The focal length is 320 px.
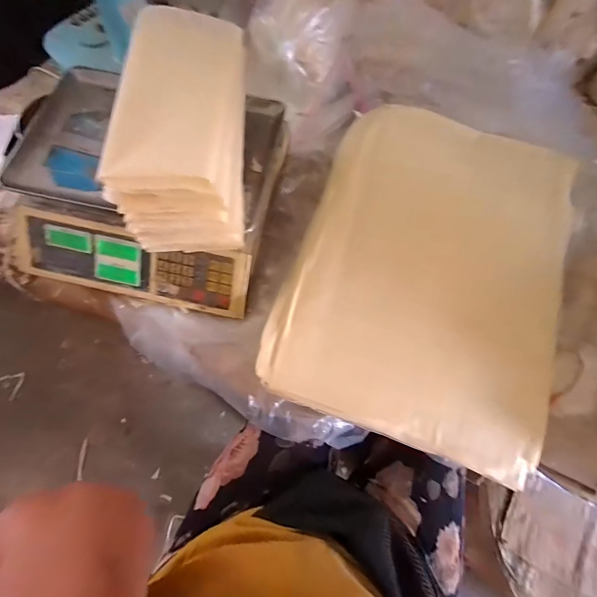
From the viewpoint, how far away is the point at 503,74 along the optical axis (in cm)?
57.7

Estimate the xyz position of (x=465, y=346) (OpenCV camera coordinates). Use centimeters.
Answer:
(21.8, 6.2, 41.7)

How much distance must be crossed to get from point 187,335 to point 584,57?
853mm

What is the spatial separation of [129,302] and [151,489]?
599 mm

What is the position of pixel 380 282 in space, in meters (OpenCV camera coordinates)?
(0.113, -0.022, 0.437)

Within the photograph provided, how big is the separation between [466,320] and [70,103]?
0.629 meters

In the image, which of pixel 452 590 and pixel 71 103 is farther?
pixel 71 103

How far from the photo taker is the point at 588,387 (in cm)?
43.3

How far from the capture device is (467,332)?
420mm

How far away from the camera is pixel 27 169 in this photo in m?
0.408

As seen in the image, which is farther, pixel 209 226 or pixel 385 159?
pixel 385 159

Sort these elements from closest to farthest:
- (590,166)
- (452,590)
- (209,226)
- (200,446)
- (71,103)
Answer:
(209,226), (452,590), (71,103), (590,166), (200,446)

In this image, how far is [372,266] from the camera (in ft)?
1.453

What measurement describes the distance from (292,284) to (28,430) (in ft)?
3.014

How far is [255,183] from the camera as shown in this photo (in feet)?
1.404

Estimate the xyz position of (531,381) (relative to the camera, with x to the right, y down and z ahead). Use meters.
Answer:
(0.284, 0.101, 0.391)

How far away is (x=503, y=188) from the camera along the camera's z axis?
0.472m

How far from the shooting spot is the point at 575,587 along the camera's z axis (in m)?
0.671

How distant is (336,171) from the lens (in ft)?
1.567

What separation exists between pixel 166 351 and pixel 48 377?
68.5cm

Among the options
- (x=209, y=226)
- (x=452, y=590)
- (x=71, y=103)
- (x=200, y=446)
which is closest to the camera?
(x=209, y=226)

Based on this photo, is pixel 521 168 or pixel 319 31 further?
pixel 319 31

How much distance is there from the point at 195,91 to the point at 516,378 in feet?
1.661
